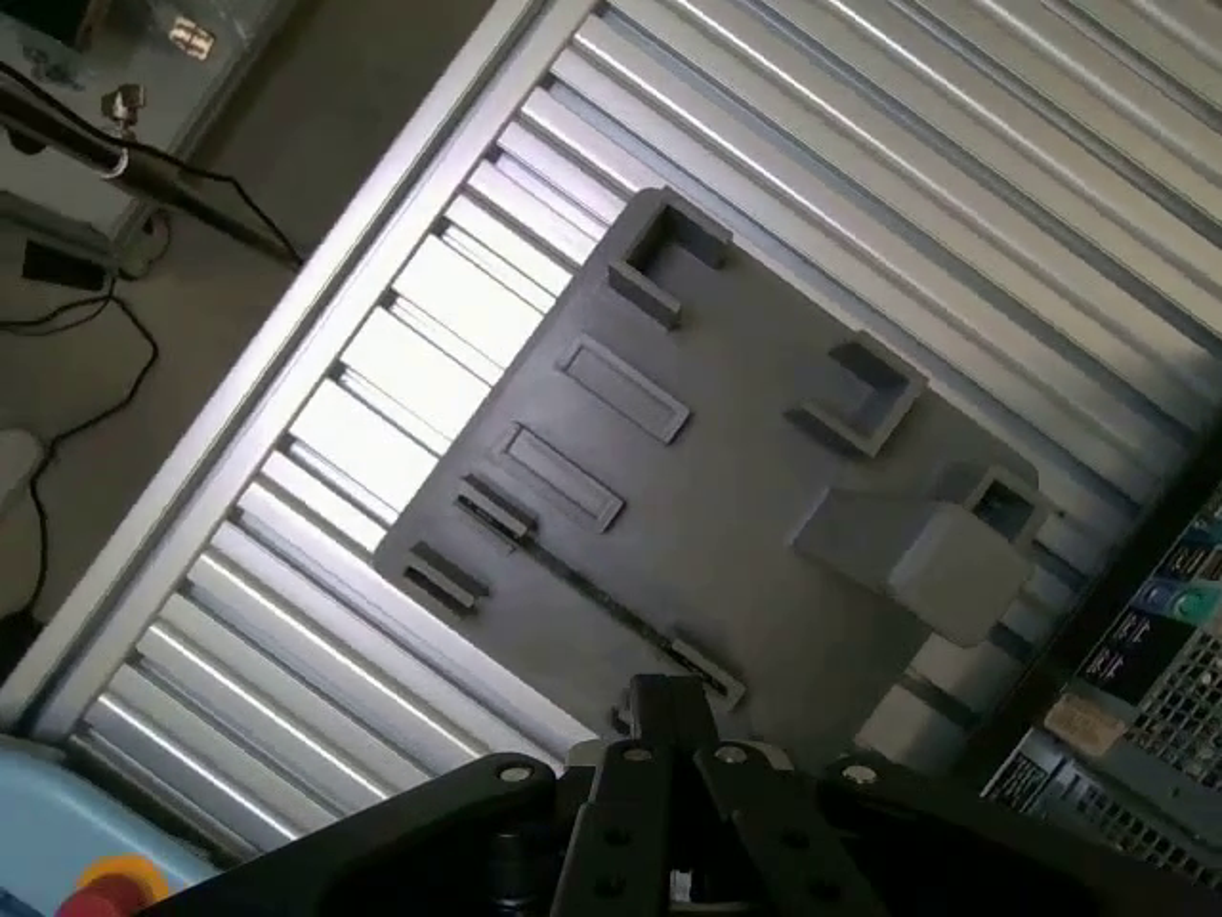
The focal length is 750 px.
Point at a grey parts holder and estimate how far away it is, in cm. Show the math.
Pixel: (625, 514)
Endpoints: (508, 370), (908, 661)
Span in pixels = sqrt((908 - 508)^2 + (661 - 370)^2) = 495 px
Real span: about 21.6 cm
Distance from the camera = focal length * real span / span in pixels = 750 * 21.6 / 495 = 32.7 cm
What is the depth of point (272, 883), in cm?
7.6
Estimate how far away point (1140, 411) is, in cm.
33.0
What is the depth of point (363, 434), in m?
0.337
